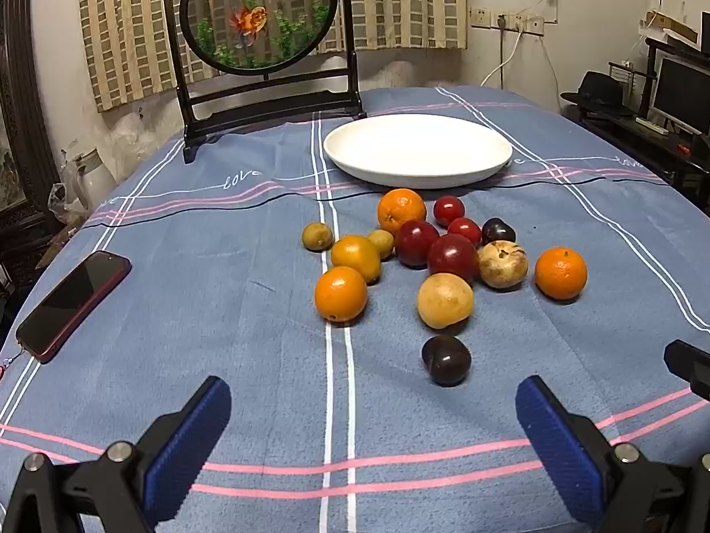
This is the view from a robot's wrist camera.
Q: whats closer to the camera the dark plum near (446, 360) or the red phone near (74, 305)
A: dark plum
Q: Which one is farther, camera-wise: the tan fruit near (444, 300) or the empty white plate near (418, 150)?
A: empty white plate
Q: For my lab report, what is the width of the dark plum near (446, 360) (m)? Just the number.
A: 0.03
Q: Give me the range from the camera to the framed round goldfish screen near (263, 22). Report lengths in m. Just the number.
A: 0.51
